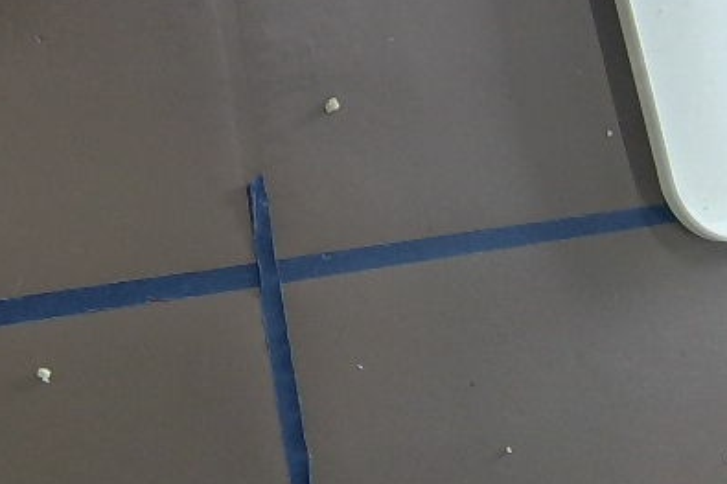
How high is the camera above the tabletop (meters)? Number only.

0.329

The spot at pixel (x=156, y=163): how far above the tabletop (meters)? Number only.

0.000

